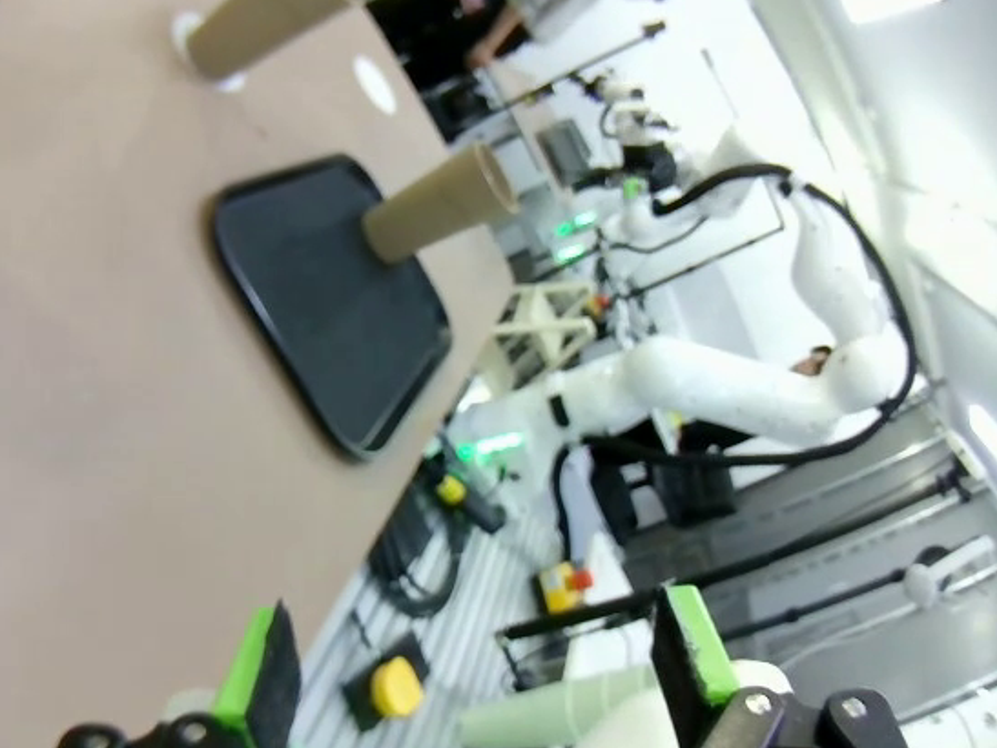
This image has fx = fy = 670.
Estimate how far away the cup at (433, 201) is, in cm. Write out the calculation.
Actual size: about 6.9 cm
Edges: (422, 177), (448, 235)
Size in the image = sqrt((448 - 422)^2 + (235 - 177)^2) = 64 px
Distance = focal length * actual size / size in the image = 670 * 6.9 / 64 = 72.2 cm
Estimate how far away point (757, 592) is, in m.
3.381
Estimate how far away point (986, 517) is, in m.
2.768
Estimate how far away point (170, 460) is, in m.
0.393
